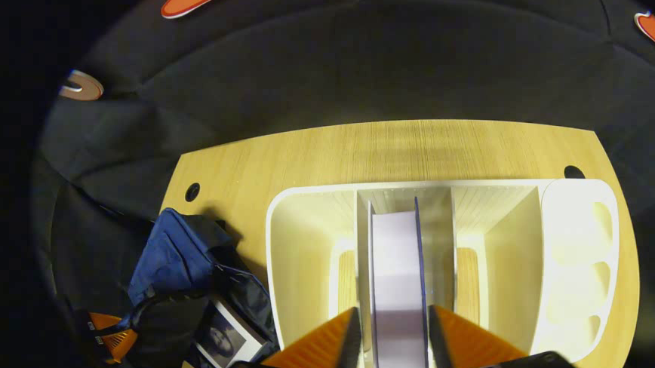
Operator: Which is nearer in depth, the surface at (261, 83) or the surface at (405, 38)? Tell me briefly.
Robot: The surface at (405, 38) is closest.
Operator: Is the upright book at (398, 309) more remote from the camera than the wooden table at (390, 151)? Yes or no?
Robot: no
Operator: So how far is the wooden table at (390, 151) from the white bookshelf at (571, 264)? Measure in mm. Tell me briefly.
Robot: About 353 mm.
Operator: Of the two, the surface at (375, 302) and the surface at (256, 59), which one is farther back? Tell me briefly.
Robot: Farther: the surface at (256, 59)
